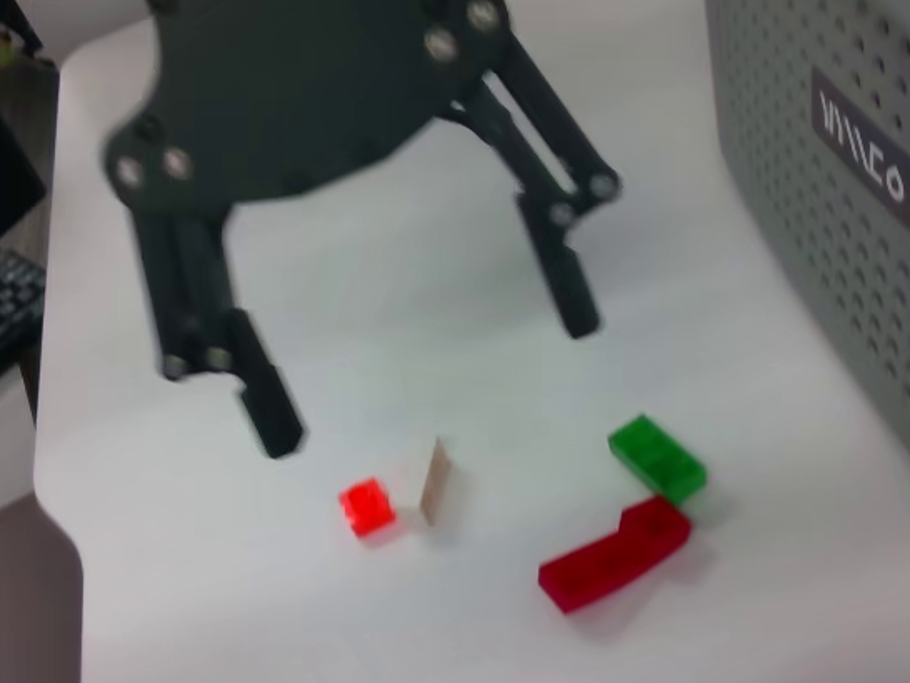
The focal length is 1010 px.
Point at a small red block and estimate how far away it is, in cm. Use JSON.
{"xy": [365, 502], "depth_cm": 35.5}
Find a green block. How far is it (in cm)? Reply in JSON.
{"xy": [654, 458], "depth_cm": 33.1}
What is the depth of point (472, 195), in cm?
46.4
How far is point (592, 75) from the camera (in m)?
0.498
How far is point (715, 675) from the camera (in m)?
0.291
